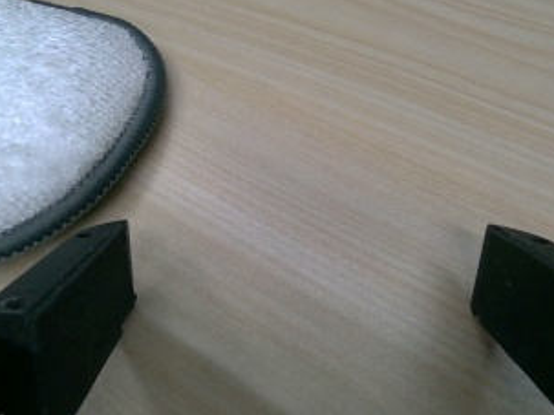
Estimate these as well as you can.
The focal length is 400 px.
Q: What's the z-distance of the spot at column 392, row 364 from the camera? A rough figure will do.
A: approximately 9 cm
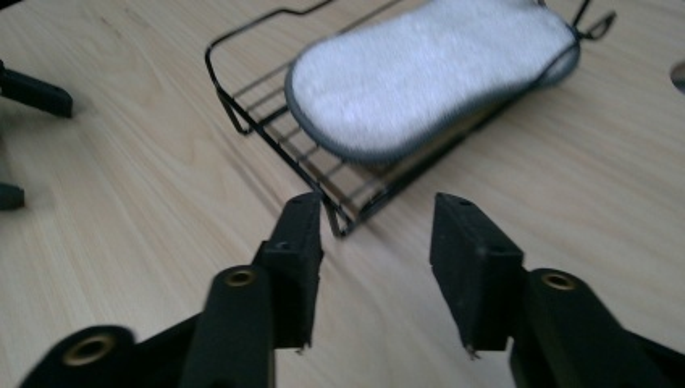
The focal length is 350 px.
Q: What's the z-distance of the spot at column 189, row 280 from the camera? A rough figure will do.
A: approximately 19 cm
